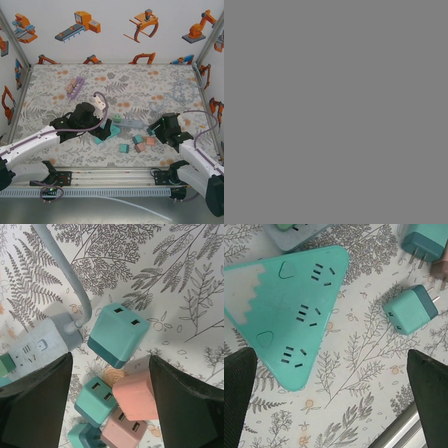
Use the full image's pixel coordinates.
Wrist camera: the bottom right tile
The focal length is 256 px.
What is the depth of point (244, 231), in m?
0.263
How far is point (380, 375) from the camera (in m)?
0.299
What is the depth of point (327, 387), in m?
0.287
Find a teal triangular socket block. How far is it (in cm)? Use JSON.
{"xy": [279, 311], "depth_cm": 23.4}
